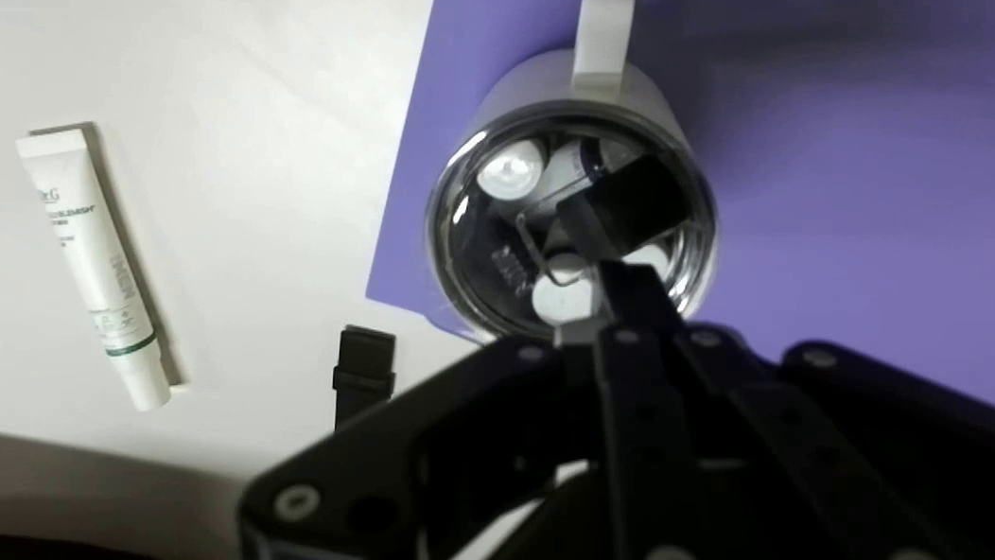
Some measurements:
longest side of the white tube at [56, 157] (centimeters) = 14.2
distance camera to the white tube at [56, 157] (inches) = 12.3
